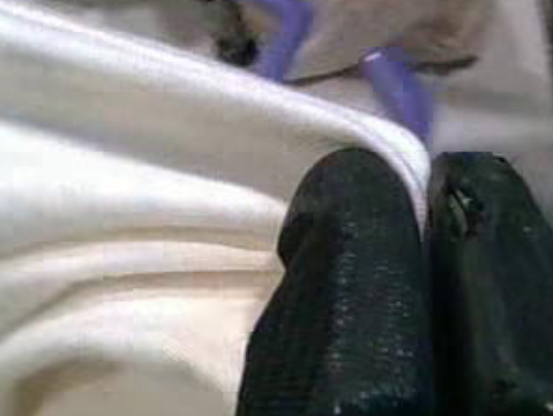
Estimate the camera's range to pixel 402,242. Roughly 7.3 centimeters.
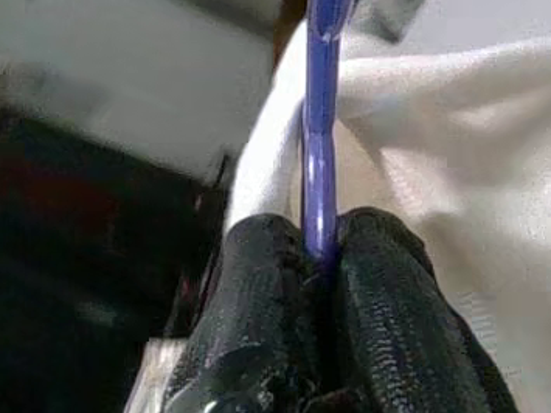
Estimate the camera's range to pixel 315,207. Roughly 9.0 centimeters.
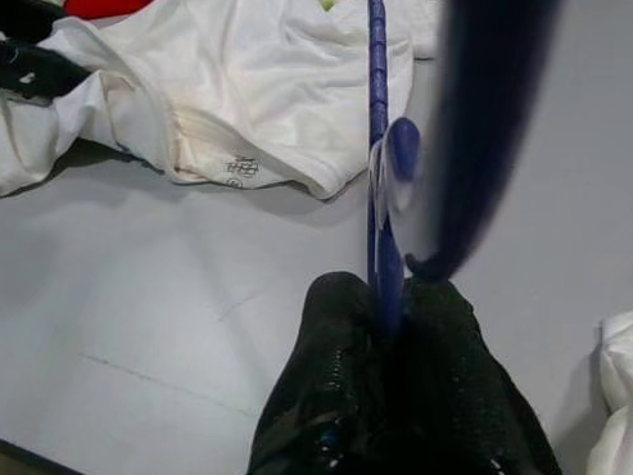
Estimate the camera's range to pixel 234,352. Roughly 23.0 centimeters.
